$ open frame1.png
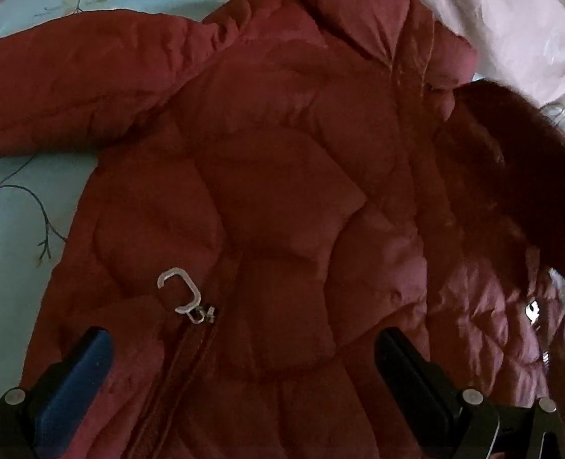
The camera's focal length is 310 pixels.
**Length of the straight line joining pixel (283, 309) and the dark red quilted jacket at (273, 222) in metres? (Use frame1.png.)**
0.050

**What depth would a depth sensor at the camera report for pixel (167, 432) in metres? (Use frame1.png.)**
0.116

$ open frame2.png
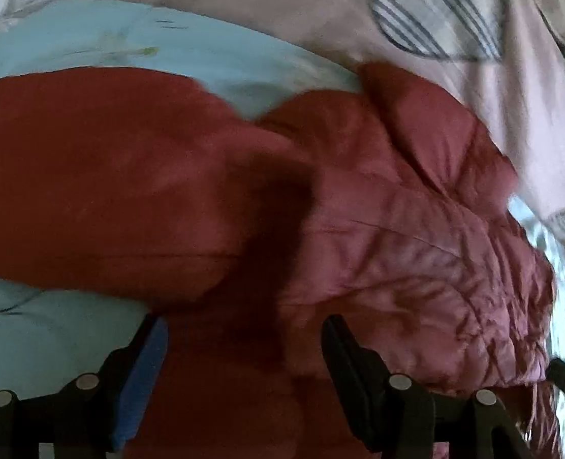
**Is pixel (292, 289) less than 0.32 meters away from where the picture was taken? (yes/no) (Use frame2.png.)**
yes

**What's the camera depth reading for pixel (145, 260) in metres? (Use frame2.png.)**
0.145

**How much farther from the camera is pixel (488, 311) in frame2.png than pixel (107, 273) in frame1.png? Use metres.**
0.078

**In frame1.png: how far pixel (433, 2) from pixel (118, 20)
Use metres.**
0.411

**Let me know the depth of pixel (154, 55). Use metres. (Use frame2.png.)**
0.247

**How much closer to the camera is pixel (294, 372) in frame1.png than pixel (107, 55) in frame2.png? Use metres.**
0.077

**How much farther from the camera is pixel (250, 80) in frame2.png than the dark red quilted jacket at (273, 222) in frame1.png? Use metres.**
0.101

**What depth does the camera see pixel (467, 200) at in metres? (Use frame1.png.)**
0.263

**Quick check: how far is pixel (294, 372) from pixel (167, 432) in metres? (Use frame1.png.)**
0.070

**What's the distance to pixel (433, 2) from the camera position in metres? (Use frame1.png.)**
0.325

